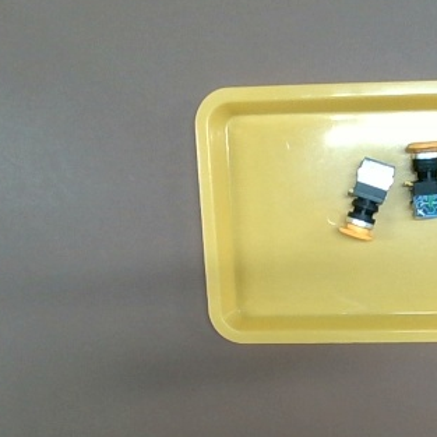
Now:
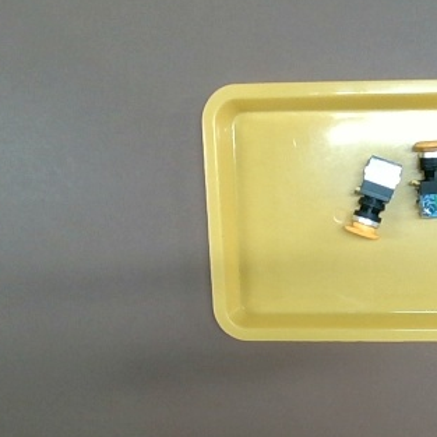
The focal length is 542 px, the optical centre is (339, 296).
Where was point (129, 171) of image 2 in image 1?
[123, 175]
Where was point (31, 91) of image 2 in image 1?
[25, 97]
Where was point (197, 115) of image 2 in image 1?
[190, 118]
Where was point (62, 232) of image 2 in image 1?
[57, 237]
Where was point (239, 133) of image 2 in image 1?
[232, 136]
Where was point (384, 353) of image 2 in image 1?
[380, 355]
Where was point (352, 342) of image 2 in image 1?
[348, 344]
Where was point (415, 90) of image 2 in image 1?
[407, 91]
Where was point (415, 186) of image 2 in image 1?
[408, 187]
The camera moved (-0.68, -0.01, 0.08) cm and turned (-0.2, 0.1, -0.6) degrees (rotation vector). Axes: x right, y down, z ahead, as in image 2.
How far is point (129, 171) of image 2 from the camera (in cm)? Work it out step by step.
Match in image 1: (123, 175)
Lens distortion: small
Without the rotation = (123, 175) rotated by (0.2, -0.1, 0.6) degrees = (123, 171)
Parallax in x = 123 - 129 = -6 px, too small to triangulate
Estimated depth ≈ 57.9 cm
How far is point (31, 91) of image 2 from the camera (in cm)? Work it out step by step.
Match in image 1: (25, 97)
Lens distortion: too large to triangulate
Estimated depth ≈ 56.6 cm
